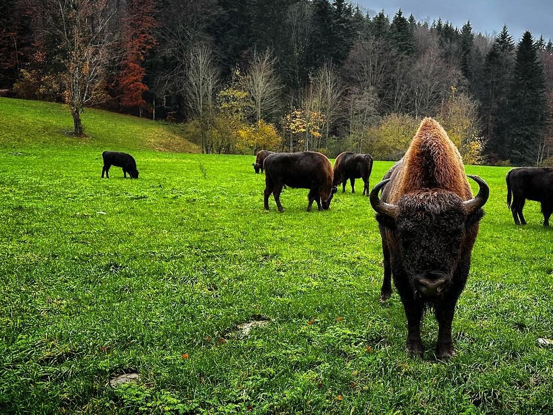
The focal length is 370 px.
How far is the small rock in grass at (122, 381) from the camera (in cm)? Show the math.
Edge pixels: (109, 383), (140, 374)
Physical span ≈ 30.4 cm
Span in the image = √((140 − 109)² + (383 − 374)²) = 32 px
Distance from the camera = focal length × physical span ÷ span in the image = 370 × 30.4 ÷ 32 = 351.5 cm
